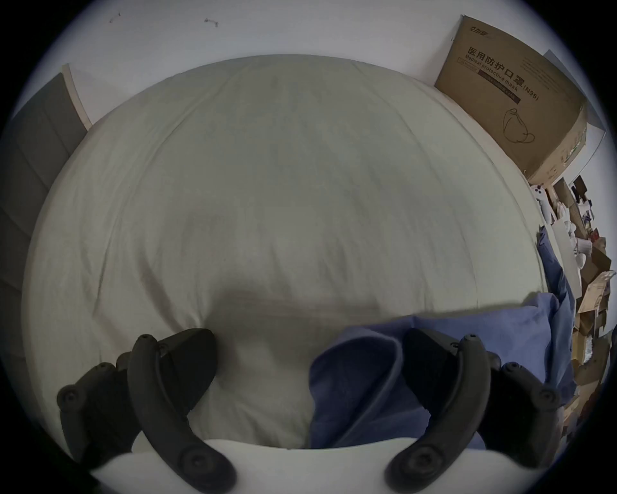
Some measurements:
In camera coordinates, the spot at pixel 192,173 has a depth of 101 millimetres.
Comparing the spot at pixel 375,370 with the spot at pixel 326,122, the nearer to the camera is the spot at pixel 375,370.
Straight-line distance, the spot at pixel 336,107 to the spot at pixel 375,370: 227 millimetres.
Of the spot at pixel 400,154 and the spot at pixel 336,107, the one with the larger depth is the spot at pixel 336,107.
